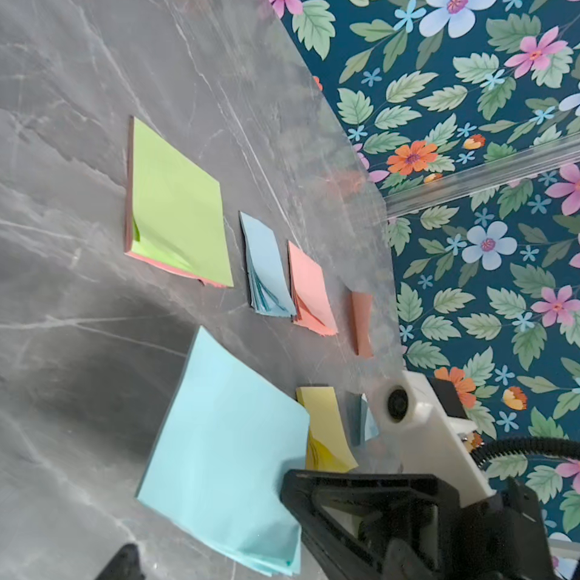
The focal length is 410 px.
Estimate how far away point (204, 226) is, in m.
0.258
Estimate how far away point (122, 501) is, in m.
0.186
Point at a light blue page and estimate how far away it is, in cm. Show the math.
Location: (232, 438)
Opposite edges: (211, 547), (273, 385)
Size in pixels = √((273 − 211)² + (547 − 385)²) = 173 px
Real size ≈ 7.0 cm
Depth = focal length × real size / size in pixels = 410 × 7.0 / 173 = 16.6 cm
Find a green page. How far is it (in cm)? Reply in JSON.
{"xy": [179, 233], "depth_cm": 23.6}
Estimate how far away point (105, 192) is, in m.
0.205
